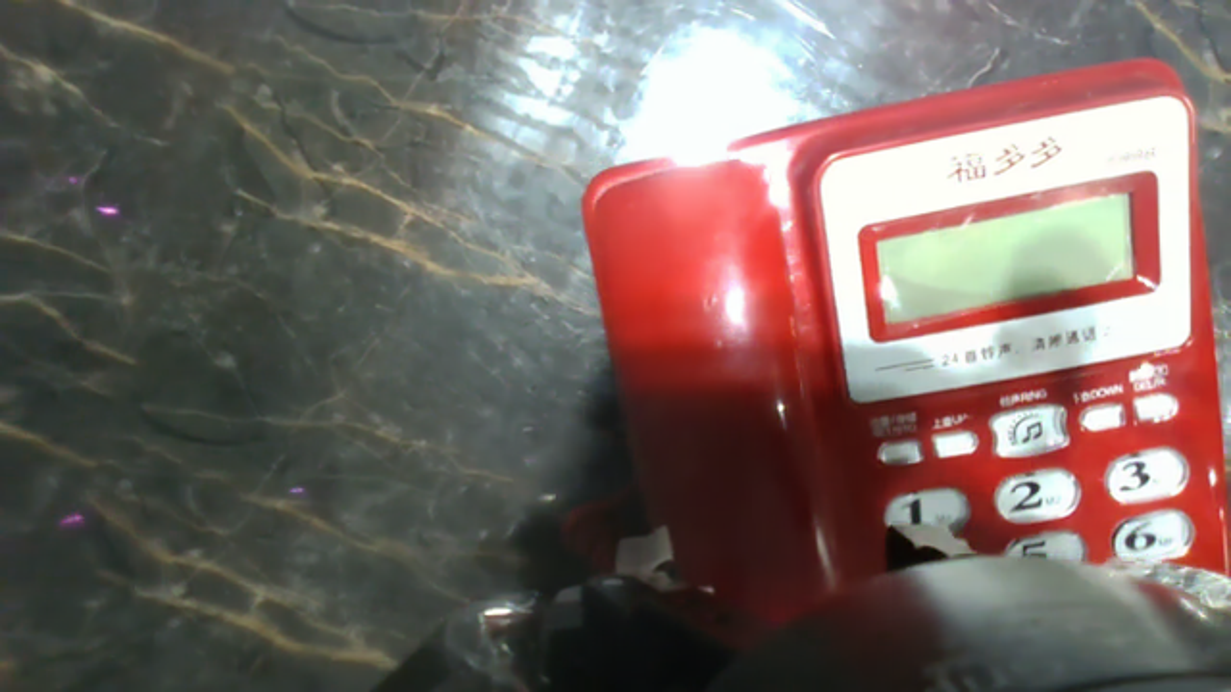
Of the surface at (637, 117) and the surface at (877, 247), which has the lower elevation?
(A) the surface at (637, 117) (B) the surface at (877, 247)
(A) the surface at (637, 117)
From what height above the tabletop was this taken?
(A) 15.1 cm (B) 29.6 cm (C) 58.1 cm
(B) 29.6 cm
